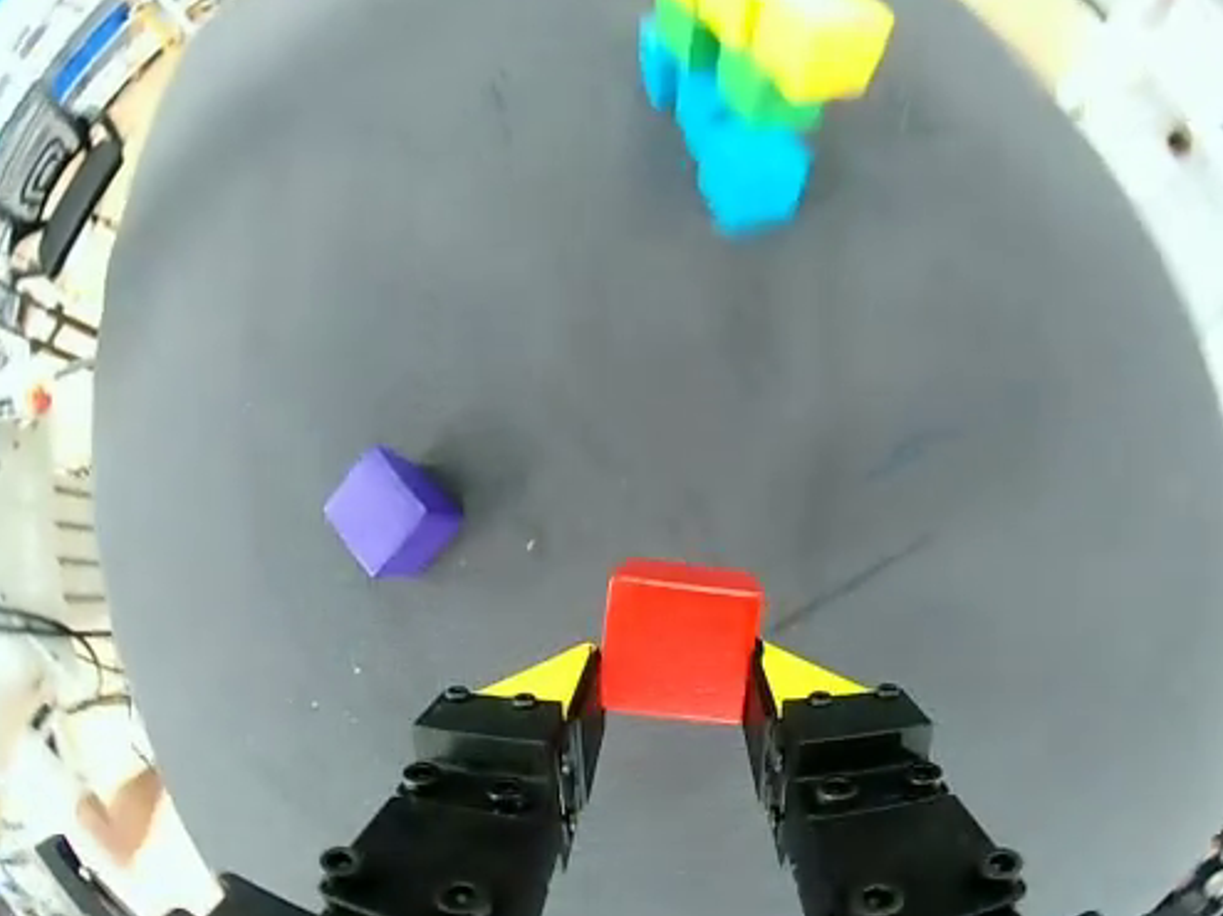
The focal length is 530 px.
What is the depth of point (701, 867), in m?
0.15
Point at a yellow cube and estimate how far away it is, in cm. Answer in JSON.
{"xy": [820, 33], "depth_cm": 10.8}
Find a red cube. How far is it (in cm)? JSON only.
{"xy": [679, 620], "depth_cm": 9.7}
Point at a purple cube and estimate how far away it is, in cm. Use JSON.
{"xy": [392, 516], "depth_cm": 13.9}
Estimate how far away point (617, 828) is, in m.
0.15
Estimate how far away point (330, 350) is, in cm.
17.7
